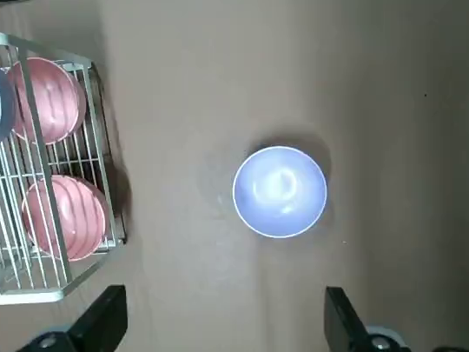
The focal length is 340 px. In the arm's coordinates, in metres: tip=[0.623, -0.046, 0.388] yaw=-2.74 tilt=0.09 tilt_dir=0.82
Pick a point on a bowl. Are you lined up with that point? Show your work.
Bowl: pixel (280, 191)
Where the gripper would land: (264, 175)
Error right in the image ≈ 0.025 m
Error up in the image ≈ -0.026 m
Image right, in the arm's axes = (cos(yaw), sin(yaw)) = (cos(-2.74), sin(-2.74)) = (-0.920, -0.391)
Image up, in the arm's axes = (-sin(yaw), cos(yaw)) = (0.391, -0.920)
Move = error right * image right + error up * image up = 0.025 * (-0.920, -0.391) + (-0.026) * (0.391, -0.920) = (-0.033, 0.014) m
Goal = tip + move = (0.623, -0.046) + (-0.033, 0.014) = (0.590, -0.032) m
Distance to move = sqrt((-0.033)^2 + 0.014^2) = 0.036 m
Lined up (within 0.02 m)? 0.036 >= 0.02, so no
